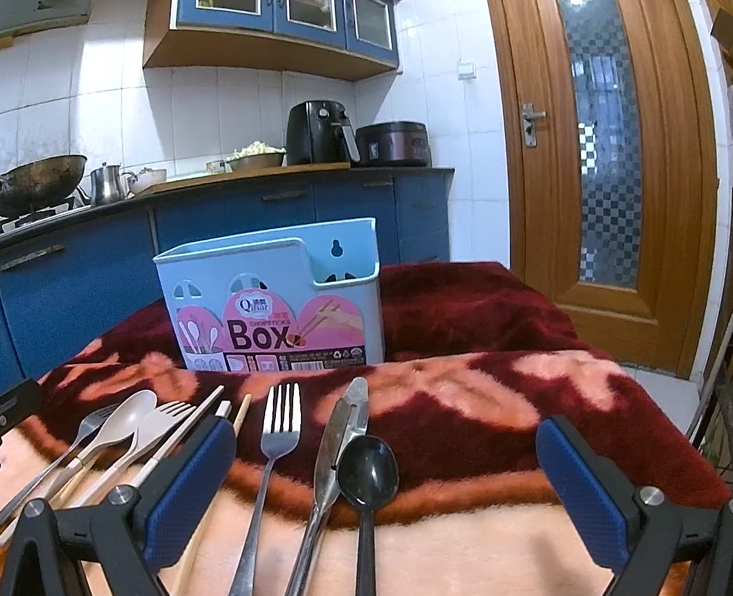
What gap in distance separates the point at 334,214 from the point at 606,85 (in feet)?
3.762

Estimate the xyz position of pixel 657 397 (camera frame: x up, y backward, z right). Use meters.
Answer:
(-0.357, -0.993, 1.068)

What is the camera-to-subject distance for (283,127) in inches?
57.35

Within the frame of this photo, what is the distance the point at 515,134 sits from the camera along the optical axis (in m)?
1.298

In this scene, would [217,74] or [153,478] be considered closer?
[153,478]

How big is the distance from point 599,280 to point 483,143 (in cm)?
74.5

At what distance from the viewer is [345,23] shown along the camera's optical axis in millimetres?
1206

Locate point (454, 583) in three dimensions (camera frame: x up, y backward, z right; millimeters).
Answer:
(-106, -103, 32)

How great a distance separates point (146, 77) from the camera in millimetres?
963

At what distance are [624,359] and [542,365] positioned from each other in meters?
1.369

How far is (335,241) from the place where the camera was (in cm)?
31.7

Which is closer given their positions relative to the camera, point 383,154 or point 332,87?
point 383,154

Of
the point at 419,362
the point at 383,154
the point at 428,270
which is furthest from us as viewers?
the point at 383,154

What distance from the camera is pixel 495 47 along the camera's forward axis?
1205mm

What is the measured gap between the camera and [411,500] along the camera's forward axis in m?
0.148

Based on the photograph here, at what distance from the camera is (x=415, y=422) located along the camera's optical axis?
0.677 ft

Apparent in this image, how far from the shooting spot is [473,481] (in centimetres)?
15.4

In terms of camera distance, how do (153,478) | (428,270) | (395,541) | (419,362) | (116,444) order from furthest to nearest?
(428,270)
(419,362)
(116,444)
(395,541)
(153,478)

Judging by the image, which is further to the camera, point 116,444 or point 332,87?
point 332,87

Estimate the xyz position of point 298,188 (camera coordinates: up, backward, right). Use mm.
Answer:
(304, -969, -190)

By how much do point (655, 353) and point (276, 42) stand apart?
6.156 ft

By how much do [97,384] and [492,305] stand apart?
1.326 feet

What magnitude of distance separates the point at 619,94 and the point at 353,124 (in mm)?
1287
